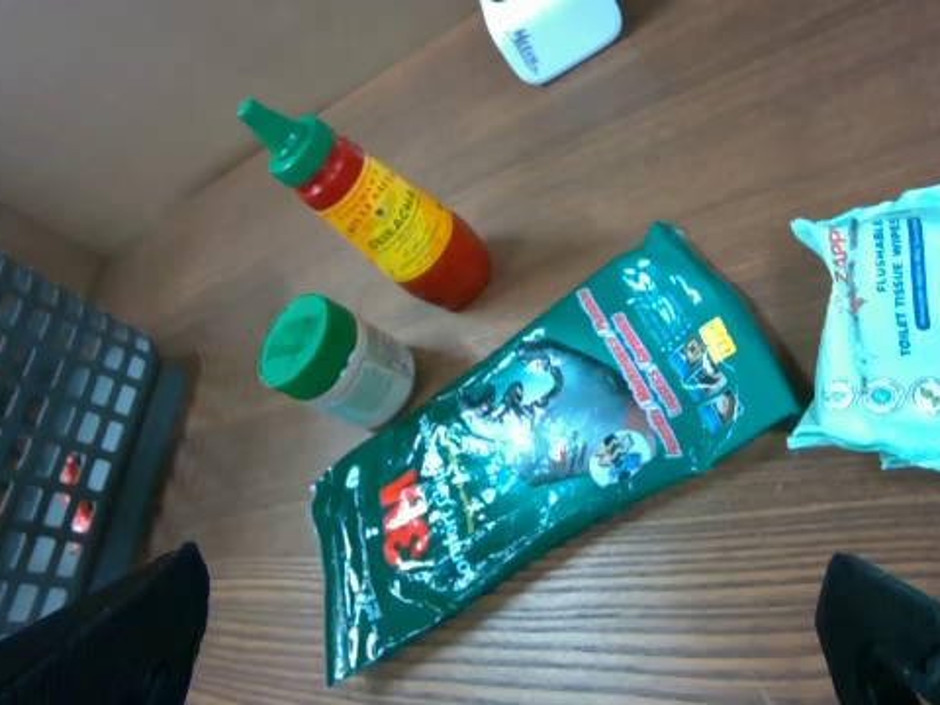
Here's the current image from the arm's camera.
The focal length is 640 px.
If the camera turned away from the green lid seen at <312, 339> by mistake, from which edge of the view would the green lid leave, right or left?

left

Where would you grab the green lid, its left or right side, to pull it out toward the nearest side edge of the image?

left

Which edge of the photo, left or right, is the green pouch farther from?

left

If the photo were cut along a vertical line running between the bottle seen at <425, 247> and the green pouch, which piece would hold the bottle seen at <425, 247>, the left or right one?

left

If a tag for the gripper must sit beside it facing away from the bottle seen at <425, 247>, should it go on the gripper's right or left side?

right

